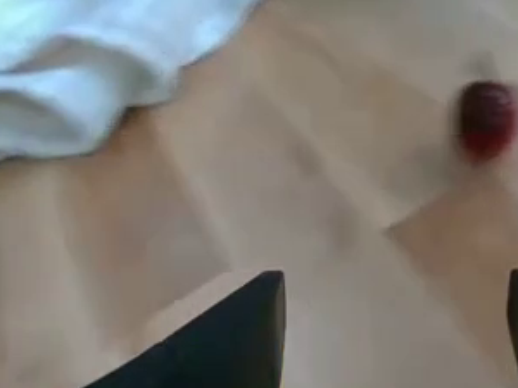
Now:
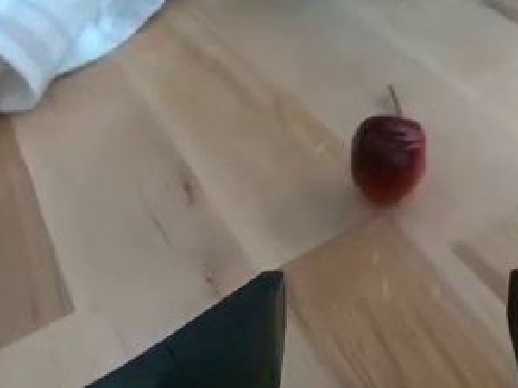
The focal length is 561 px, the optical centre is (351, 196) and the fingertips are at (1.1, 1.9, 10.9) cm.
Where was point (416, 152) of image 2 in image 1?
[511, 112]
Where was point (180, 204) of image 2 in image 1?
[305, 174]
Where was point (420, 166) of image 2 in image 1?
[516, 124]
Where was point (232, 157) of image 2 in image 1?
[343, 129]
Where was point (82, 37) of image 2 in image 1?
[197, 32]
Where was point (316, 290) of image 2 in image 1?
[430, 242]
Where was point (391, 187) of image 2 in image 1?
[487, 146]
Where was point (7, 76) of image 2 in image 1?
[144, 75]
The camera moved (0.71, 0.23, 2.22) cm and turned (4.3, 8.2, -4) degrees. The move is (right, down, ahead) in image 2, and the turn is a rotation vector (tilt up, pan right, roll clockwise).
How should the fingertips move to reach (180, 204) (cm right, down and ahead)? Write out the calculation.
In image 1: (305, 174)
Lens distortion: small
With the camera's turn undone = (305, 174) rotated by (-4.3, -8.2, 4) degrees = (223, 210)
Parallax in x = 223 - 180 = 43 px
Pixels from centre = 223 - 351 = -128 px
Depth = (focal length * move right - pixels from centre * move ahead) / parallax = (561 * 0.71 - (-128) * 2.22) / 43 = (398.31 - (-284.16)) / 43 = 682.47 / 43 = 15.9 cm
Right of the camera = (x - centre x) * depth / focal length = (180 - 351) * 15.9 / 561 = -4.8 cm
Down from the camera = (y - centre y) * depth / focal length = (204 - 196) * 15.9 / 561 = 0.2 cm
Offset = (right, down, depth) - fingertips = (-4.8, 0.2, 15.9) - (1.1, 1.9, 10.9) = (-5.9, -1.7, 5.0) cm
Between the fingers? no
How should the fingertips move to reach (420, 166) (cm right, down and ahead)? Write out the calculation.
In image 1: (516, 124)
Lens distortion: small
With the camera's turn undone = (516, 124) rotated by (-4.3, -8.2, 4) degrees = (434, 177)
Parallax in x = 434 - 420 = 14 px
Pixels from centre = 434 - 351 = 83 px
Depth = (focal length * move right - pixels from centre * move ahead) / parallax = (561 * 0.71 - 83 * 2.22) / 14 = (398.31 - 184.26) / 14 = 214.05 / 14 = 15.3 cm
Right of the camera = (x - centre x) * depth / focal length = (420 - 351) * 15.3 / 561 = 1.9 cm
Down from the camera = (y - centre y) * depth / focal length = (166 - 196) * 15.3 / 561 = -0.8 cm
Offset = (right, down, depth) - fingertips = (1.9, -0.8, 15.3) - (1.1, 1.9, 10.9) = (0.8, -2.7, 4.4) cm
Between the fingers? no
